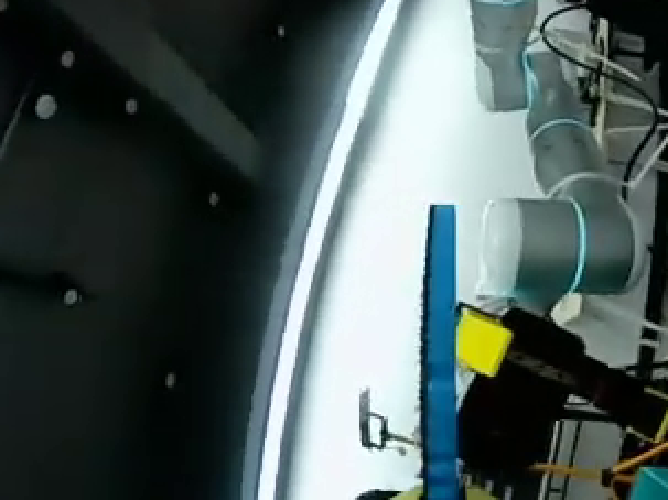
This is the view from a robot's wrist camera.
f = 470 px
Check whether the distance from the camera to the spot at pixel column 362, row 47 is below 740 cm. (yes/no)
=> yes
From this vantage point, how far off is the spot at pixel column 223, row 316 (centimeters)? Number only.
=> 348.0
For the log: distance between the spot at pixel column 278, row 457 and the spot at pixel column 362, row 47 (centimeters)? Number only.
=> 306.4
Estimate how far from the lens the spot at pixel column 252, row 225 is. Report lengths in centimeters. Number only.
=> 360.2
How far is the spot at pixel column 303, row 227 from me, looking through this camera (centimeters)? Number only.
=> 316.7
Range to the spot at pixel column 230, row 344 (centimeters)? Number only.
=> 340.7
